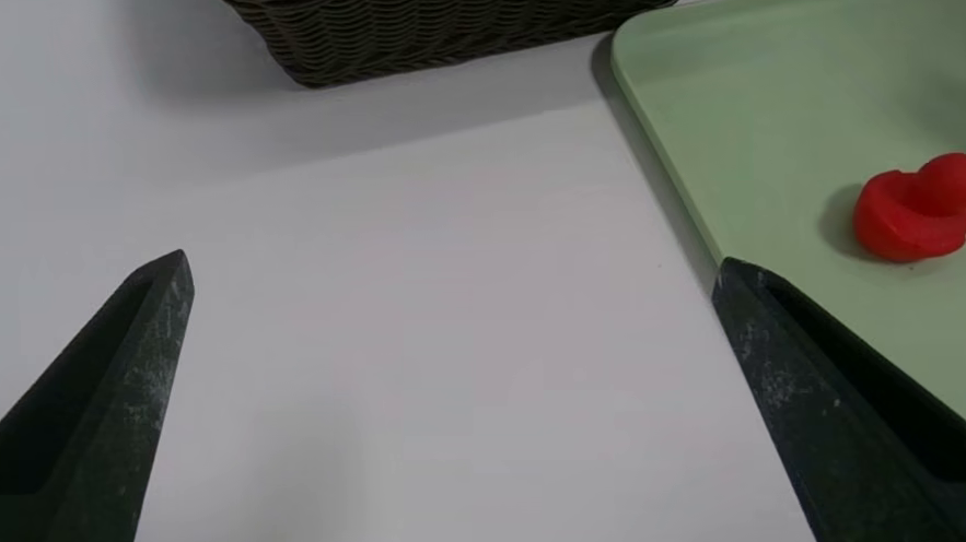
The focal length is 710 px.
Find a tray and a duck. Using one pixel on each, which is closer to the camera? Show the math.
Tray: at (798, 97), depth ≈ 36.9 cm
Duck: at (917, 211), depth ≈ 30.4 cm
Comparison: 30.4 < 36.9
Answer: duck
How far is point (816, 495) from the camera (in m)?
0.09
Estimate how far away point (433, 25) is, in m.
0.36
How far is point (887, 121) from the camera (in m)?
0.36
